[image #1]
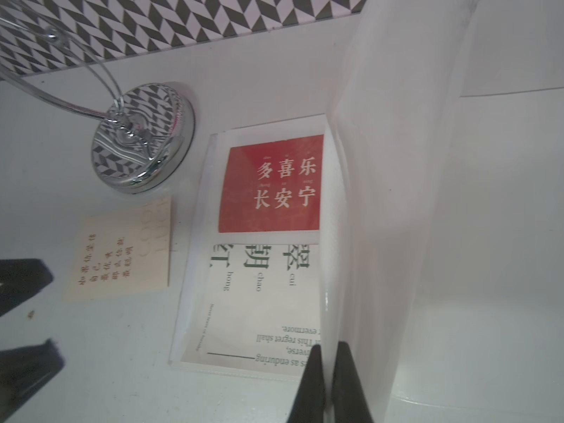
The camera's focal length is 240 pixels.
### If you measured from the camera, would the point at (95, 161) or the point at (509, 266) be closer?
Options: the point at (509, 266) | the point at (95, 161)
the point at (509, 266)

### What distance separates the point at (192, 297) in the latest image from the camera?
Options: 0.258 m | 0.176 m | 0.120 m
0.258 m

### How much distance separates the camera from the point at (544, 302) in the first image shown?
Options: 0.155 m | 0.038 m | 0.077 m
0.155 m

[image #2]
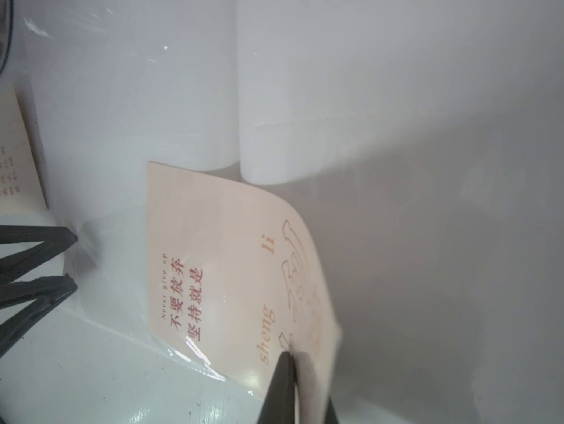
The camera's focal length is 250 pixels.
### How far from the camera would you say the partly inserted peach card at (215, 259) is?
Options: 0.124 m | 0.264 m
0.124 m

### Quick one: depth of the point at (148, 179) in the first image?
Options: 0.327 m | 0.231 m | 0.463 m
0.327 m

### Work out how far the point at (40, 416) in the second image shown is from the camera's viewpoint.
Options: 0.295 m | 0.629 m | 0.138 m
0.295 m

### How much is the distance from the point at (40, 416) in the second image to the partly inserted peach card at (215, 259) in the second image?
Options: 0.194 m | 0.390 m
0.390 m

